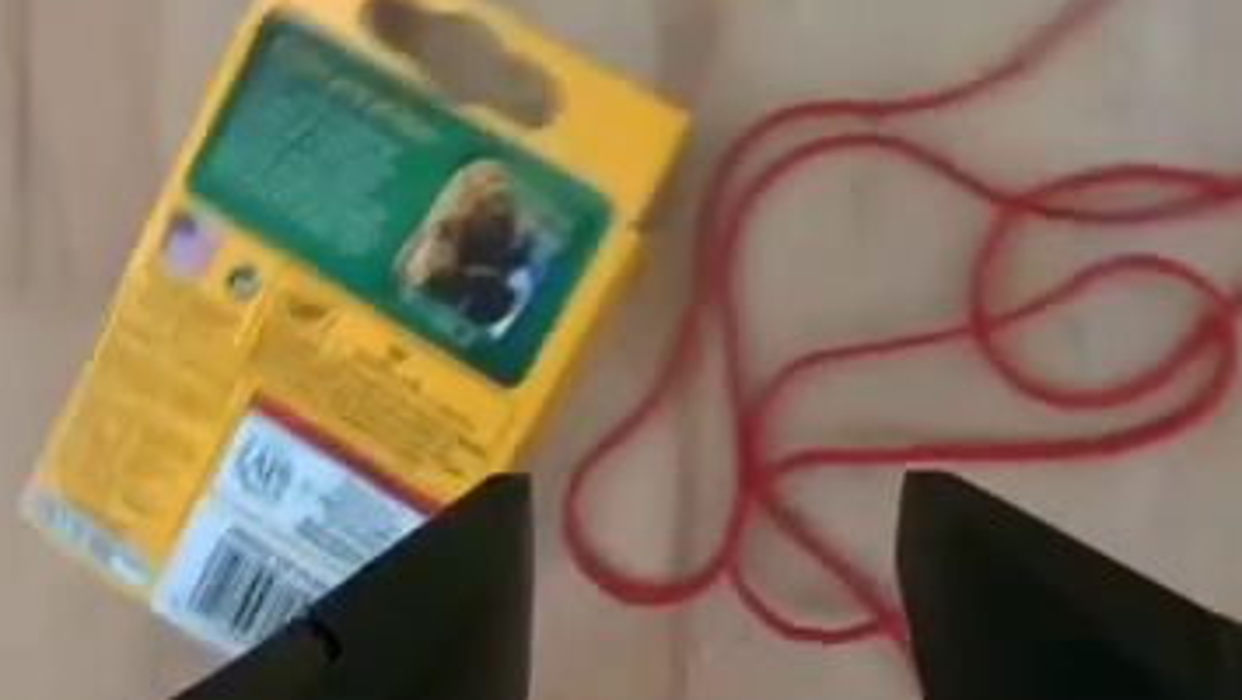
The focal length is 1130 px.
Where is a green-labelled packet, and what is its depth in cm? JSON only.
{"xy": [358, 281], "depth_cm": 17.4}
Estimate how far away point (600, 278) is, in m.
0.167
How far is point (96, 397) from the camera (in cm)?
18.4
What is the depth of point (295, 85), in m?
0.172
